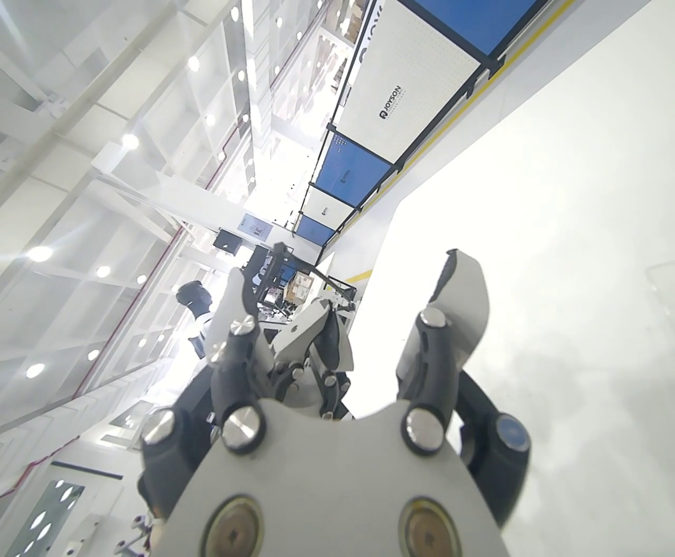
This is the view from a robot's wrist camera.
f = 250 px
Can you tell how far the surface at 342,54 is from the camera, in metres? 5.270
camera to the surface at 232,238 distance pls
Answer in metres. 4.145
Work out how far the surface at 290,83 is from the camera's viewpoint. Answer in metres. 5.394
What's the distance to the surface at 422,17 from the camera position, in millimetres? 1739
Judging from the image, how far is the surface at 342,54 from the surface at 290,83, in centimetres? 131.5
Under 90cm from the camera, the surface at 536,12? No
